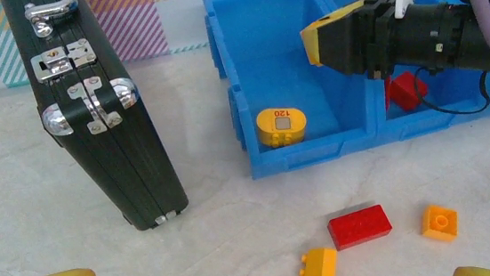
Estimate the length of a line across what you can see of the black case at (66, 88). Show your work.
Physical size ≈ 6.4 cm
Endpoints: (37, 106), (118, 58)
Size in the image = sqrt((118 - 37)^2 + (106 - 58)^2) = 94 px
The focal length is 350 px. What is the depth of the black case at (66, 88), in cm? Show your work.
Depth = focal length * physical size / size in the image = 350 * 6.4 / 94 = 23.8 cm
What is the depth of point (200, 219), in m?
0.413
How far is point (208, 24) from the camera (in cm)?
45.2
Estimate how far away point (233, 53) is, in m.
0.530
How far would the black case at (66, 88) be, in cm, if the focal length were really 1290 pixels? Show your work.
Depth = focal length * physical size / size in the image = 1290 * 6.4 / 94 = 87.8 cm
